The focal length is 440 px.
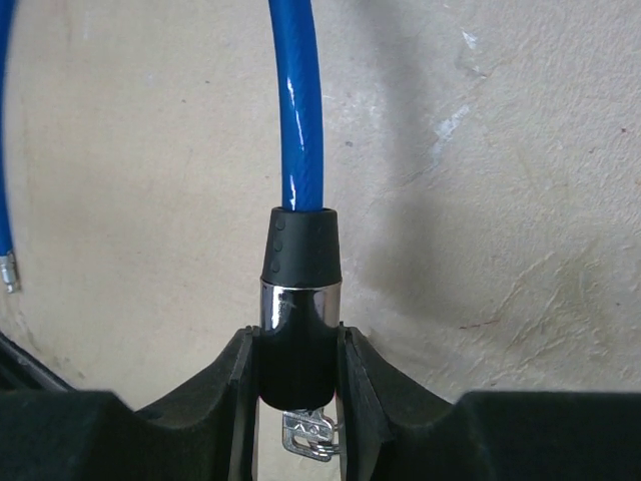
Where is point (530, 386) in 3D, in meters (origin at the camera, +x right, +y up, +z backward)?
(0.072, -0.050, -0.150)

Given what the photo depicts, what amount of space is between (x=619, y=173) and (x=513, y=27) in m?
0.05

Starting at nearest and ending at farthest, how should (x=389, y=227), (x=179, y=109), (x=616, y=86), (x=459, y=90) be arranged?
(x=616, y=86)
(x=459, y=90)
(x=389, y=227)
(x=179, y=109)

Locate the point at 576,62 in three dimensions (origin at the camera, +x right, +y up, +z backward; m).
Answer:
(0.072, 0.050, -0.124)

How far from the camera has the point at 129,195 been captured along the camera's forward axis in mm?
243

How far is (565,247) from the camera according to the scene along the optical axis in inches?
5.32

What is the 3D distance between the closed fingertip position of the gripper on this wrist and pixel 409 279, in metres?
0.05

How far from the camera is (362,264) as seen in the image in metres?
0.17

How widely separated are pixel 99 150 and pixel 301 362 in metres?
0.20

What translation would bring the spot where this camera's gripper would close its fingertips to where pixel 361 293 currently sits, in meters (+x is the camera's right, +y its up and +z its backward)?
(0.024, 0.016, -0.031)

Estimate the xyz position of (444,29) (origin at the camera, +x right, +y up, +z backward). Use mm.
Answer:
(39, 67, -140)

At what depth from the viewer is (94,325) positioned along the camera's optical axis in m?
0.30

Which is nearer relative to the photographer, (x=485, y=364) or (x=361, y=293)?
(x=485, y=364)

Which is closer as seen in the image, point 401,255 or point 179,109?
point 401,255

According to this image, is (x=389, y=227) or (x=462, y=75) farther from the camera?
(x=389, y=227)

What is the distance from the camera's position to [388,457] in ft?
0.24

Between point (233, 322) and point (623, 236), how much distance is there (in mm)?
167

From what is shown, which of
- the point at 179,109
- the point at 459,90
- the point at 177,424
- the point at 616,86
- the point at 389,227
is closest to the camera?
the point at 177,424

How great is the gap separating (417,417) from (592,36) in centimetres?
11.4

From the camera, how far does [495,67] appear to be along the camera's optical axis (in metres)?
0.14

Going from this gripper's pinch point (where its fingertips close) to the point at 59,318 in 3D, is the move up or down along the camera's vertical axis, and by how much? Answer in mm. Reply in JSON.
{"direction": "down", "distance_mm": 22}

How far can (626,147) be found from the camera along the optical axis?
0.12 m

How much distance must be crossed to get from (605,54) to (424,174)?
6.0cm

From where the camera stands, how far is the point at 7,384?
0.38 meters

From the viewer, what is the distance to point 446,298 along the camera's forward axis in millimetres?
159

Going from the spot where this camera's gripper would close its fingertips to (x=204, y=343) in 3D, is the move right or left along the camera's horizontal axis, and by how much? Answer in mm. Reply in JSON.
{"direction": "left", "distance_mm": 56}

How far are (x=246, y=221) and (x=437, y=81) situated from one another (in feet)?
0.33
